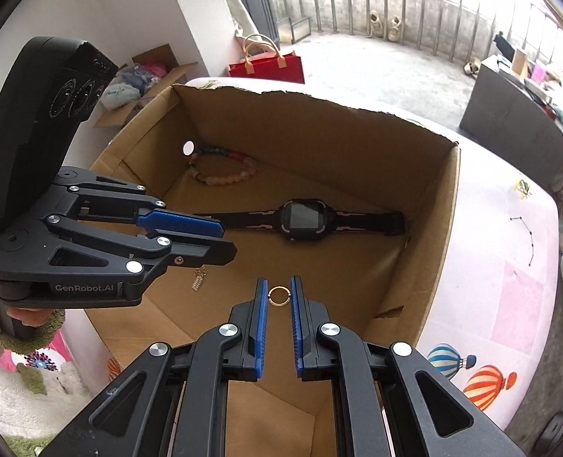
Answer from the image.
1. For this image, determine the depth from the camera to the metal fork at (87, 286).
I'd need a view that shows the metal fork, and this one doesn't.
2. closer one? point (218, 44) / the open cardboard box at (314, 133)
The open cardboard box at (314, 133)
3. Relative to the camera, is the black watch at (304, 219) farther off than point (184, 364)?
Yes
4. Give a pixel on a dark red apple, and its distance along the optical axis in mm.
I can't see the dark red apple here.
